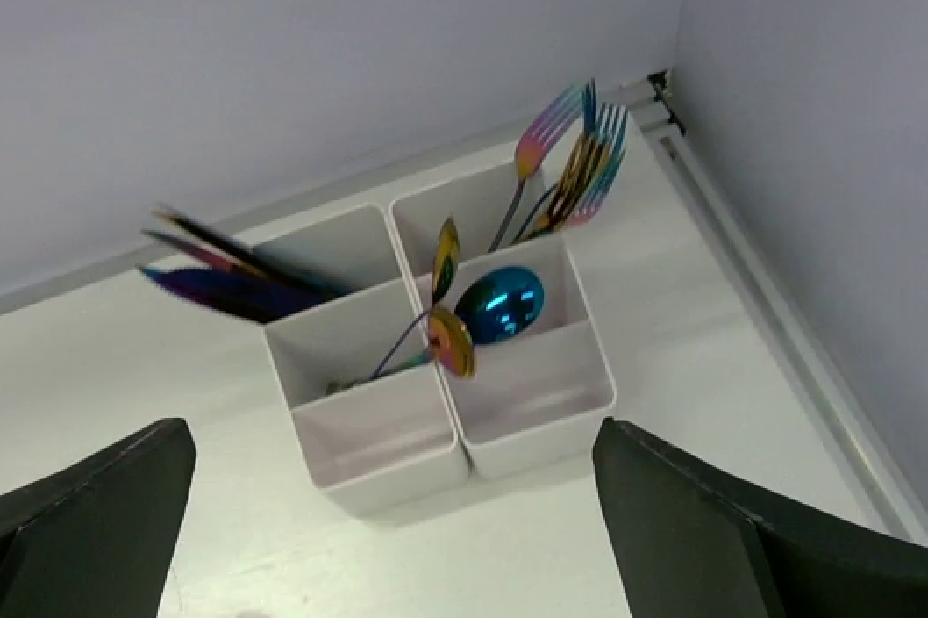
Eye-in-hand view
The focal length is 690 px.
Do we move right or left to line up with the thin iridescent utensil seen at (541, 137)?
right
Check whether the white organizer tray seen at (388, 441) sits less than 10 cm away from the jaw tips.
no
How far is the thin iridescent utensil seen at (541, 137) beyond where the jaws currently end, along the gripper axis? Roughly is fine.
approximately 26 cm
